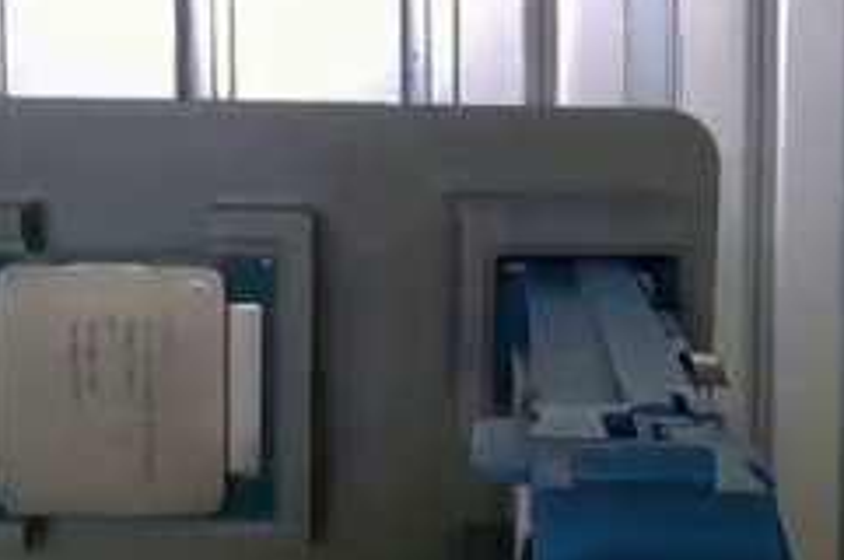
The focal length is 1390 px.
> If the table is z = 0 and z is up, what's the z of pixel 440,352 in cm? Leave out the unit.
1.5
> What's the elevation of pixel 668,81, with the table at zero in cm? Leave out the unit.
0.0
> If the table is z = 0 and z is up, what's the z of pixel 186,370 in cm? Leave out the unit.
2.2
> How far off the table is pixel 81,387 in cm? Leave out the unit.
2.1
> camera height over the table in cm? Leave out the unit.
25.5
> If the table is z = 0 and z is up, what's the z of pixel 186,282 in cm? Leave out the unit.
2.3
